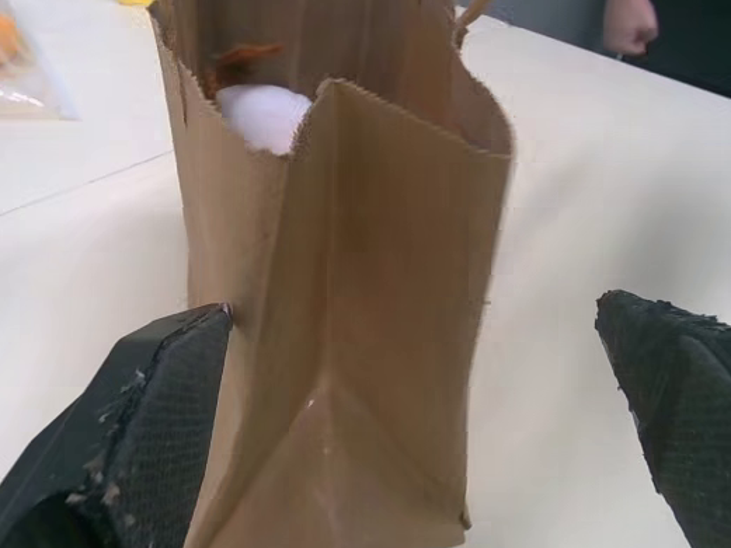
> Who's farther from the camera here, the spot at pixel <104, 393> or the spot at pixel <270, 264>?
1) the spot at pixel <104, 393> 2) the spot at pixel <270, 264>
2
> For this image, is the spot at pixel <242, 219> less than 20 centimeters away from the camera?
1) No 2) Yes
2
> What's the distance to the spot at pixel <702, 473> from the camera position?
1) 7.1 centimeters 2) 28.6 centimeters 3) 57.6 centimeters 4) 14.2 centimeters
1
> For this image, is the spot at pixel <198, 341> less than 4 centimeters away from the camera?
1) No 2) Yes
1
> i need the depth for the spot at pixel <305, 58>
1) 38.3 centimeters 2) 22.0 centimeters 3) 116.5 centimeters 4) 66.8 centimeters
2
> How far do you reckon the spot at pixel <242, 219> is from the spot at pixel <270, 264>?
1) 2.0 centimeters 2) 4.3 centimeters 3) 0.9 centimeters
3
> Could you tell me how far apart the spot at pixel <305, 58> and the spot at pixel <702, 473> really are?
1) 9.5 centimeters 2) 19.9 centimeters
2
